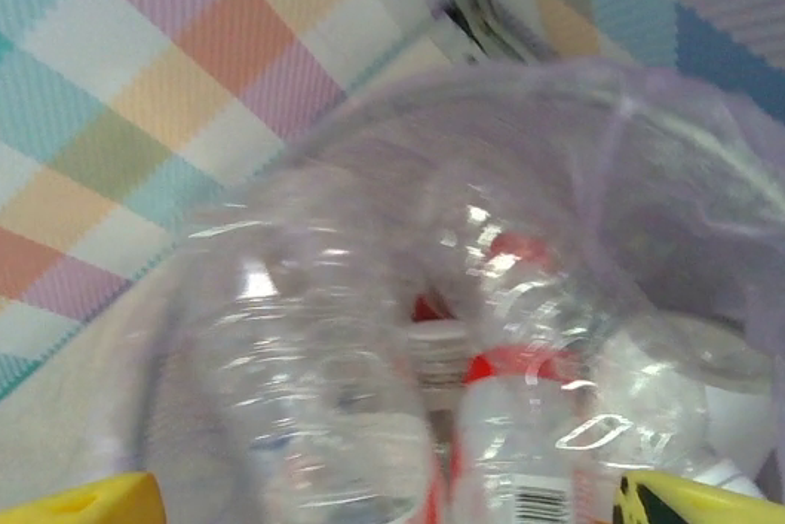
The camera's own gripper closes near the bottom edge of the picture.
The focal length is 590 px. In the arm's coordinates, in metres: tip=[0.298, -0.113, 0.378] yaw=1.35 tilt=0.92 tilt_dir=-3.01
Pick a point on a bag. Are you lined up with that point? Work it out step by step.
Bag: at (741, 221)
Where the gripper would land, going straight down: (538, 510)
Offset right in the image: about 0.075 m
Offset up in the image: about 0.077 m
Image right, in the arm's axes = (cos(yaw), sin(yaw)) = (cos(1.35), sin(1.35)) = (0.219, 0.976)
Image up, in the arm's axes = (-sin(yaw), cos(yaw)) = (-0.976, 0.219)
Move = offset right * image right + offset up * image up = 0.075 * (0.219, 0.976) + 0.077 * (-0.976, 0.219) = (-0.059, 0.090) m
Goal = tip + move = (0.298, -0.113) + (-0.059, 0.090) = (0.239, -0.023) m
Length of the move = sqrt((-0.059)^2 + 0.090^2) = 0.108 m
Lined up (within 0.02 m)? 0.108 >= 0.02, so no
